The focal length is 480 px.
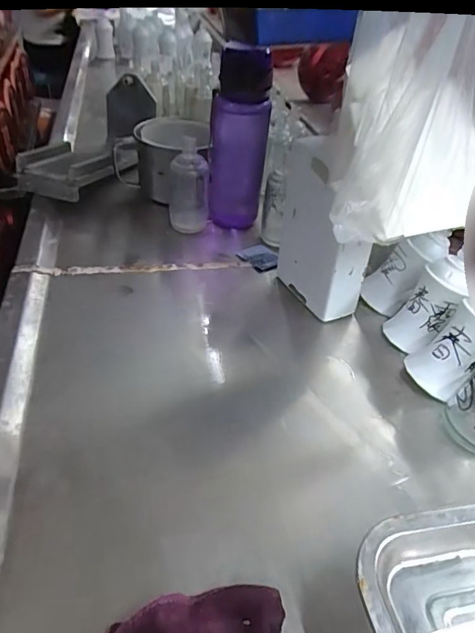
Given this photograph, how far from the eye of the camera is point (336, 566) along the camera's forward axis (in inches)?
20.24

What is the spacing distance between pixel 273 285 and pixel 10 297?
29.8 cm

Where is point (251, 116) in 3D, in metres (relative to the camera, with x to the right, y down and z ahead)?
(0.018, -0.260, 0.629)

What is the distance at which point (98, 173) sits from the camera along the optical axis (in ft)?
2.422

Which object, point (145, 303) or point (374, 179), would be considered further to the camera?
point (145, 303)

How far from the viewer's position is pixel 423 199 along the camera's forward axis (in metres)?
0.375

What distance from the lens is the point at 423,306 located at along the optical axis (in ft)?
1.620

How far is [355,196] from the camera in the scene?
342mm

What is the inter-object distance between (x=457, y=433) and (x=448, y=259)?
17.2cm

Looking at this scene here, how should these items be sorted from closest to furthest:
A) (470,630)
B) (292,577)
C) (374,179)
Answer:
1. (470,630)
2. (374,179)
3. (292,577)

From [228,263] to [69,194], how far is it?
26.2cm

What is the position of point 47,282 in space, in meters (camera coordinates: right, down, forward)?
(-0.219, -0.040, 0.558)

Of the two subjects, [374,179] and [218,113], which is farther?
[218,113]

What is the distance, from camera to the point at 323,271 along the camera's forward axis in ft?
1.707

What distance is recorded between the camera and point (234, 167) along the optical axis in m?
0.697

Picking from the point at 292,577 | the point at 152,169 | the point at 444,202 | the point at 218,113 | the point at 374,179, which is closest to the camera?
the point at 374,179

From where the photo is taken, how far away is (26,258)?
1.886ft

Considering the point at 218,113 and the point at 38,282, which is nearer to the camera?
the point at 38,282

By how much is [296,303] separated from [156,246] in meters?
0.226

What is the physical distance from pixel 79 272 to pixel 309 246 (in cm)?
27.5

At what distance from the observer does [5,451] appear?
1.259 ft

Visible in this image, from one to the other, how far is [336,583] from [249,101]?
1.952 ft

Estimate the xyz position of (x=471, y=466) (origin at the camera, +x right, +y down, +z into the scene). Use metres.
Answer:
(0.206, 0.132, 0.426)
